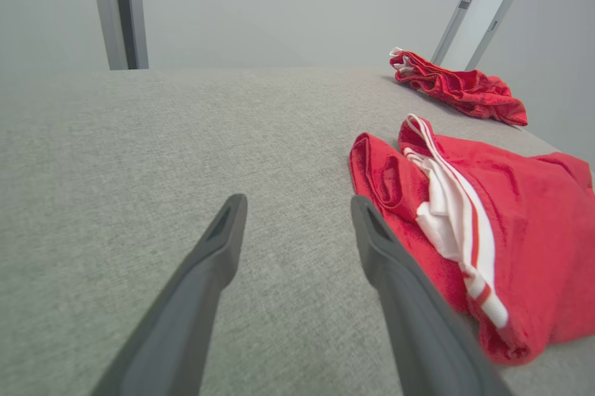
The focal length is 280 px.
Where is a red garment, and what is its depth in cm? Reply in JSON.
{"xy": [475, 92], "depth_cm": 35.9}
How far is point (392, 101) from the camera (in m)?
0.328
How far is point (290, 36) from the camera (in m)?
0.684
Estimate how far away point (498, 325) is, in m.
0.123
